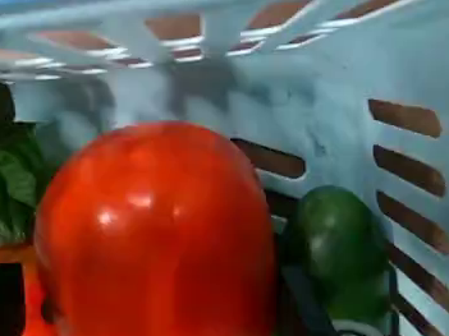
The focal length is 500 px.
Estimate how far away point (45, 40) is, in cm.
8.2
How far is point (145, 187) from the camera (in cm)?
12.5
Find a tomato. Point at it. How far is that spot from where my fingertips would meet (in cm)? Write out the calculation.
Where the fingertips would meet: at (153, 275), depth ≈ 15.6 cm
Tomato: at (155, 230), depth ≈ 12.2 cm
Forward = object depth − fingertip depth = 12.2 − 15.6 = -3.4 cm
Right of the fingertips ≈ 0.2 cm
Down from the fingertips ≈ -2.3 cm
Total distance = √(forward² + right² + down²) = √((-3.4)² + 0.2² + (-2.3)²) = 4.1 cm
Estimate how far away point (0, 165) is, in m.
0.176
